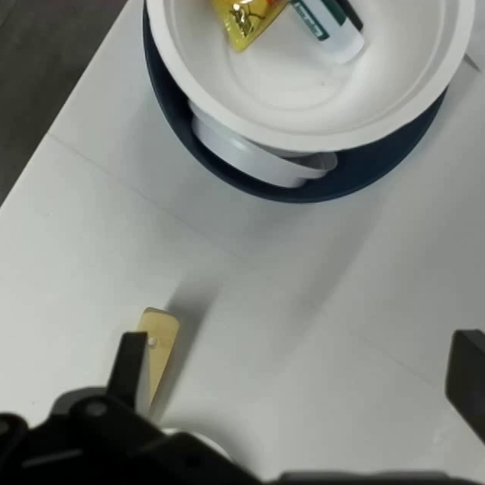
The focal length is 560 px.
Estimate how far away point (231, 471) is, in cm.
8.8
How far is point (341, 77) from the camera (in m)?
0.312
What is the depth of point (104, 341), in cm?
37.7
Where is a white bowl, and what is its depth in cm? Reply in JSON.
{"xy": [303, 104], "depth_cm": 31.7}
